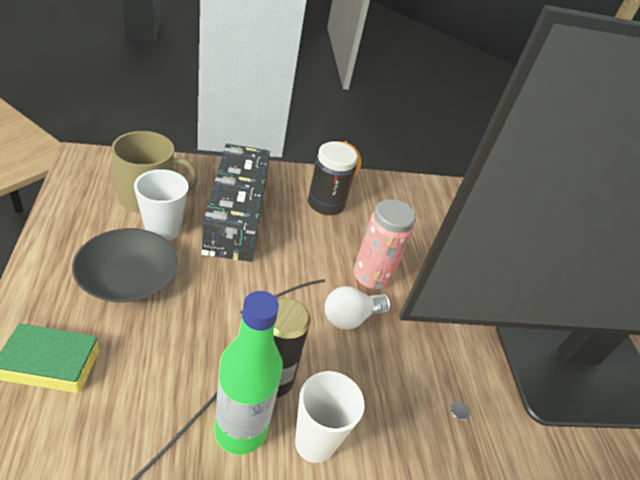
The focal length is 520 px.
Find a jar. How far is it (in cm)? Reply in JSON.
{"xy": [384, 243], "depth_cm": 71.1}
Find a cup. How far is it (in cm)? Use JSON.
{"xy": [162, 212], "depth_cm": 72.3}
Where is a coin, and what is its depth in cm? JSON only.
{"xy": [459, 410], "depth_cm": 65.8}
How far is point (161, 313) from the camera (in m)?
0.68
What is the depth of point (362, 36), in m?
3.52
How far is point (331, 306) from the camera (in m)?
0.69
